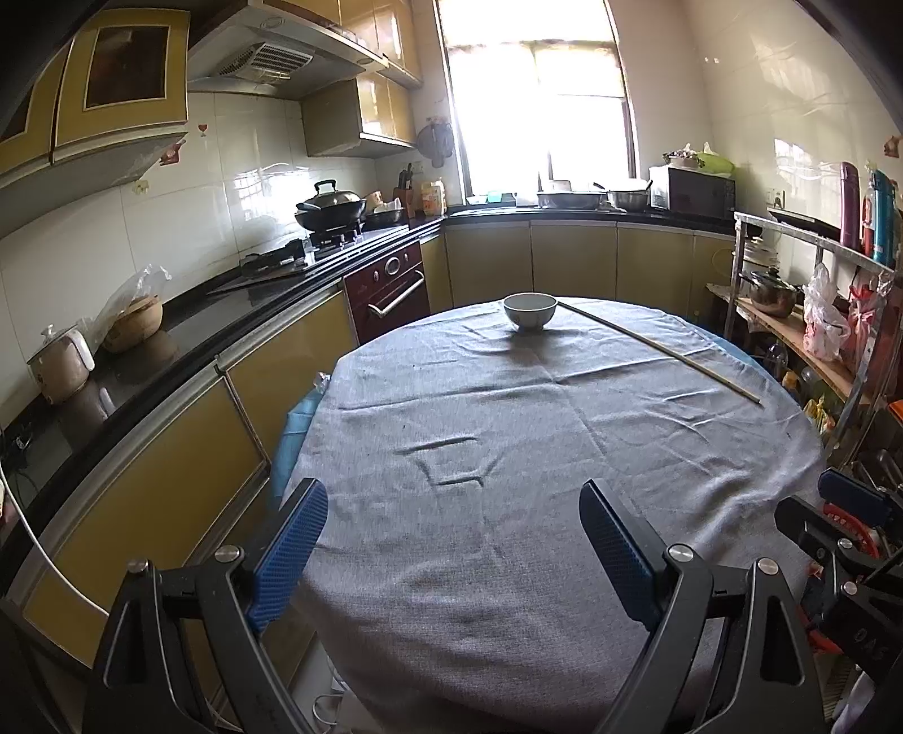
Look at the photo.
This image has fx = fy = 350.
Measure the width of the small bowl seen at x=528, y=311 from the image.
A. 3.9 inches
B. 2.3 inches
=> A.
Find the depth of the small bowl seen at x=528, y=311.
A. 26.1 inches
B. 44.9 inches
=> A.
